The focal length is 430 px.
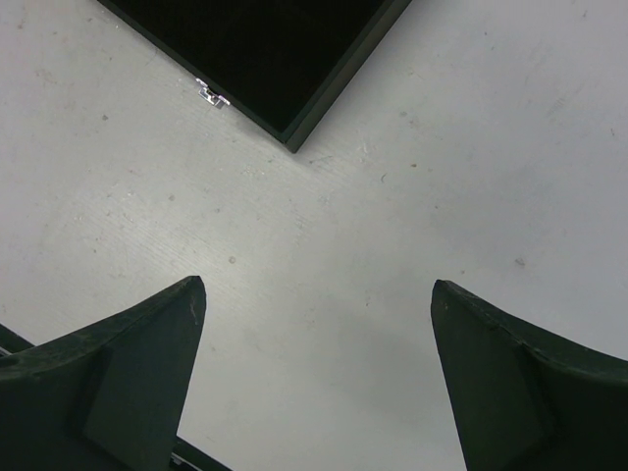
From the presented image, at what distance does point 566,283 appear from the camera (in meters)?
0.381

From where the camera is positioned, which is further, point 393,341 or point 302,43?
point 393,341

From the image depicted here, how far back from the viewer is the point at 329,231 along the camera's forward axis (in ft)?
1.274

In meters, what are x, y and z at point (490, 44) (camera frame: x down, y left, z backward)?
(-0.167, -0.155, -0.366)

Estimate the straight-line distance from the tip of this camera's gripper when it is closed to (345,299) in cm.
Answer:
24.9

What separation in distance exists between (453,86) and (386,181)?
10.2cm

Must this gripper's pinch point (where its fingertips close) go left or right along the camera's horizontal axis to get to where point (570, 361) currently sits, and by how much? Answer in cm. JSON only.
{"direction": "right", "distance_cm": 4.5}

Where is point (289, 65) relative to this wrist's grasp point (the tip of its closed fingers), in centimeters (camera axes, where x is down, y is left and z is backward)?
(-14.1, 1.8, -15.9)

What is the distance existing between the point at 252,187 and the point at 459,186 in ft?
0.612

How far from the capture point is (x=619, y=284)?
37.9cm

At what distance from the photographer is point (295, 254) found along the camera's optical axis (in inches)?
15.41

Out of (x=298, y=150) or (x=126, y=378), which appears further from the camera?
(x=298, y=150)

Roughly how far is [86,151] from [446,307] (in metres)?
0.376

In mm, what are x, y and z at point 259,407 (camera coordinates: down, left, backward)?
(164, 52, -406)

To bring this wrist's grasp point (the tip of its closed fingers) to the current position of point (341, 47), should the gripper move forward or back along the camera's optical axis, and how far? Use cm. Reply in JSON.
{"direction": "forward", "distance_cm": 15.4}

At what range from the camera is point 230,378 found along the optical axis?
0.405 m

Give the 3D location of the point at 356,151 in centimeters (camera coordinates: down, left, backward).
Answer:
(-7.5, -3.9, -38.1)

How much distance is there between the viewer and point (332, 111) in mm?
379

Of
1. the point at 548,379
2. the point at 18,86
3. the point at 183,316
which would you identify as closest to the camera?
the point at 548,379

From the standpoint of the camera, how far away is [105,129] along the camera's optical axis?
1.279 feet

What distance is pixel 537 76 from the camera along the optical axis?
0.366 m

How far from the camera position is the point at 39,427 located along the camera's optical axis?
0.063 metres

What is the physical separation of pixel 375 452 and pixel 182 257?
0.260 meters

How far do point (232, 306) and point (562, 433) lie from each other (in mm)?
353

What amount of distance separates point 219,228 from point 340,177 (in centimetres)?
12.0

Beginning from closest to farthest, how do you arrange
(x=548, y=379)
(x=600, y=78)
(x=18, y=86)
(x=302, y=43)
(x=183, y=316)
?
1. (x=548, y=379)
2. (x=183, y=316)
3. (x=302, y=43)
4. (x=600, y=78)
5. (x=18, y=86)

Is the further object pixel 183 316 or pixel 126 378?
pixel 183 316
